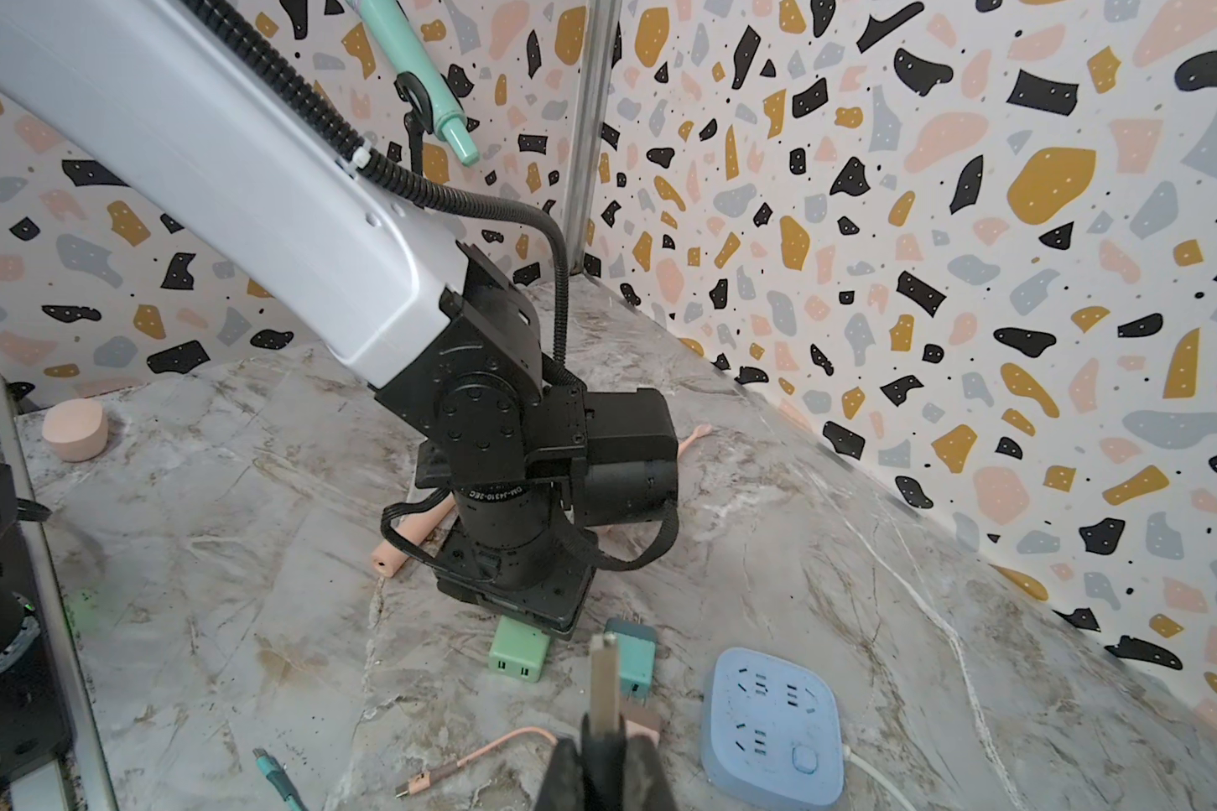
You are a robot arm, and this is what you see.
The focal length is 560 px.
With pixel x growing to the right, is the x of the green plug adapter at (517,647) minus the x of the blue power strip at (771,744) positive or negative?
[1] positive
[2] negative
[2] negative
Is it wrong to say that the blue power strip at (771,744) sits left of the green plug adapter at (517,647) from the camera's point of view?
[1] no
[2] yes
[2] yes
